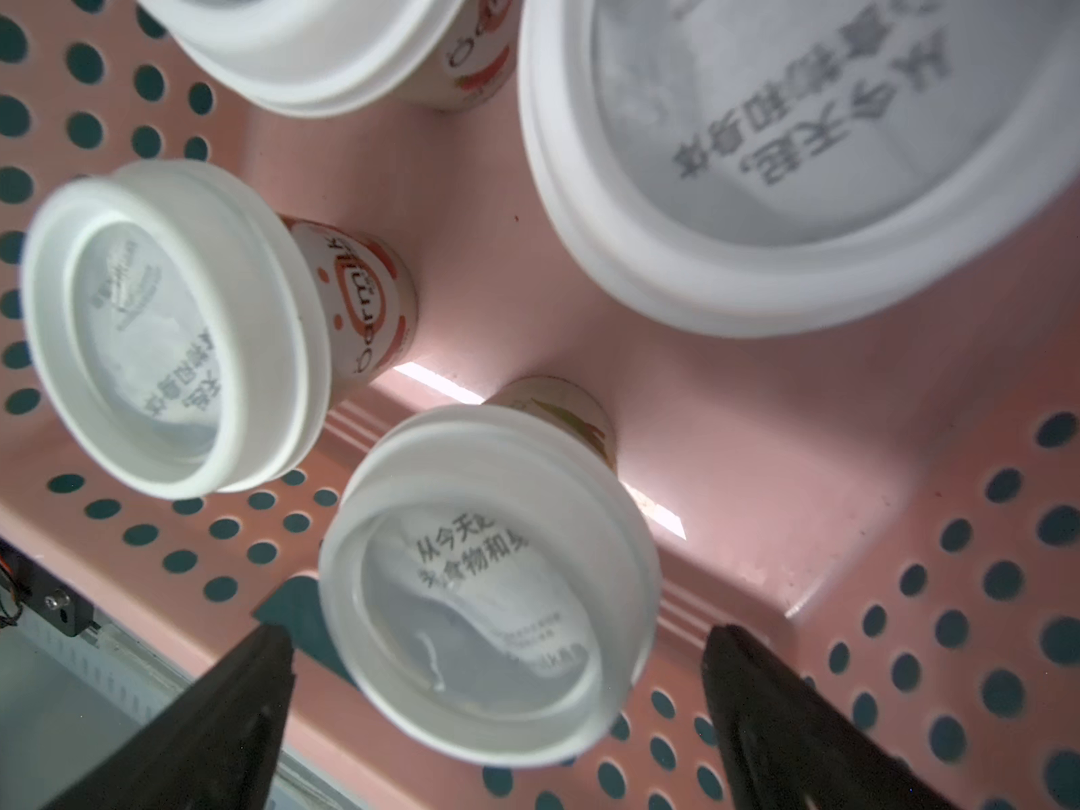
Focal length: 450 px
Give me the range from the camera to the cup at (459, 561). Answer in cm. Approx. 8.6 centimetres
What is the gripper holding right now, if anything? Nothing yet
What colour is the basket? Pink
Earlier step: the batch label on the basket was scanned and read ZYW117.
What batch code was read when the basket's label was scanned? ZYW117
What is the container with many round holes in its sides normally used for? It is normally used for holding and carrying items.
